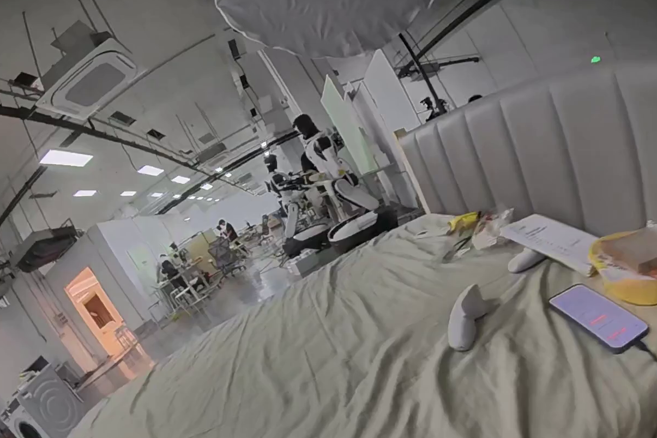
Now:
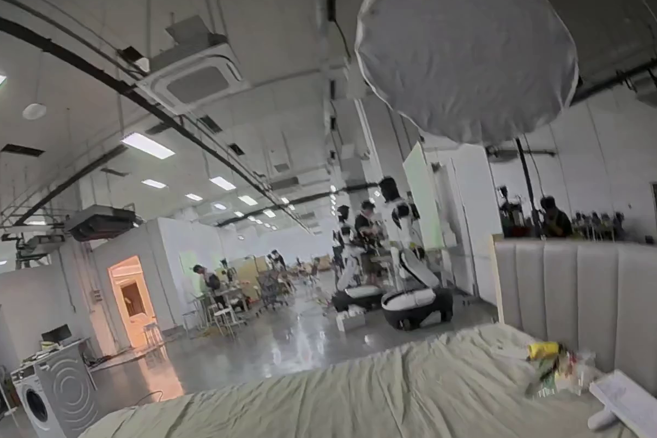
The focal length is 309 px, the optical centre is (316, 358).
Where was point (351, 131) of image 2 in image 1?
[264, 83]
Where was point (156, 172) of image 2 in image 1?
[83, 181]
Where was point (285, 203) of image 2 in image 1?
[220, 172]
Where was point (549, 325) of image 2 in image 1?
[465, 198]
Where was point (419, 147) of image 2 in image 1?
[329, 80]
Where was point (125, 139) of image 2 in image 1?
[42, 160]
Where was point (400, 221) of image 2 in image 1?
[324, 153]
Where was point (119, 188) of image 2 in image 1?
[52, 209]
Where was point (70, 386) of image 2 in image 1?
[56, 406]
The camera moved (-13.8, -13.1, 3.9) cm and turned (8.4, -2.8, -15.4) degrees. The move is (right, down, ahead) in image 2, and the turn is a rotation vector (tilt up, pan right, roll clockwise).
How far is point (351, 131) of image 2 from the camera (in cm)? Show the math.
Same point in image 1: (264, 83)
Lens distortion: too large to triangulate
Estimated depth: about 589.1 cm
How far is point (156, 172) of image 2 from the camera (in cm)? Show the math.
Same point in image 1: (83, 181)
Lens distortion: too large to triangulate
Estimated depth: about 610.9 cm
